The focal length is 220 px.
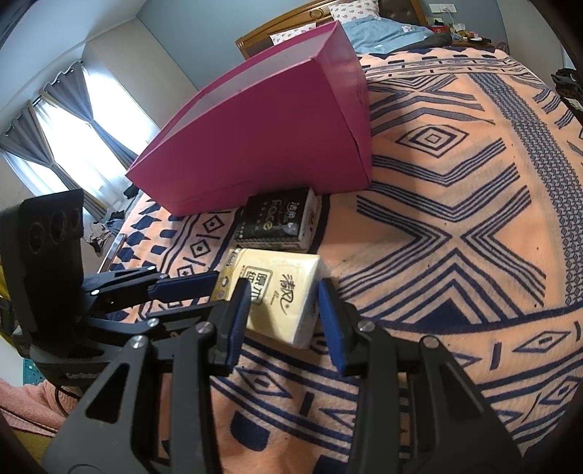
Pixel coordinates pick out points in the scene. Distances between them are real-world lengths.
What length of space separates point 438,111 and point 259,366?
0.280 m

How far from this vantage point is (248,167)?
179 mm

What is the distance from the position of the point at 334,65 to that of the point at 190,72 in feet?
10.014

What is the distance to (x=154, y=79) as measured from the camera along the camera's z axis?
6.248ft

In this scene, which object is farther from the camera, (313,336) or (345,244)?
(345,244)

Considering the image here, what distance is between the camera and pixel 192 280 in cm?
15.4

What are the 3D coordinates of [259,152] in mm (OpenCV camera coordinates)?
(-17, -57, 161)

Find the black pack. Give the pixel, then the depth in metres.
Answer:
(279, 222), 0.167 metres

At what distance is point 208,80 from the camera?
2.247m

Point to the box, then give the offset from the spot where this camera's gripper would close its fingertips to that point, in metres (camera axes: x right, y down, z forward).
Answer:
(273, 139), offset (-0.007, -0.098, 0.017)

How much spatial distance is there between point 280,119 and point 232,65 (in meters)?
2.635

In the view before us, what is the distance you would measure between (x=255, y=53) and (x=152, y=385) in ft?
8.103

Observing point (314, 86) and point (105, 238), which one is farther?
point (105, 238)

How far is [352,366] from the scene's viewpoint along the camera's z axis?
6.4 cm

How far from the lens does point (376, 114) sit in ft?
0.694

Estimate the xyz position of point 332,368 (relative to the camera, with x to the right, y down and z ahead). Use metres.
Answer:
(0.028, 0.079, 0.106)

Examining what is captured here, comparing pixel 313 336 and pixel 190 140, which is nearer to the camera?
pixel 313 336

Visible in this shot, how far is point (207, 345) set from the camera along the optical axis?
0.235 feet

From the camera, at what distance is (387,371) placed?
0.174ft
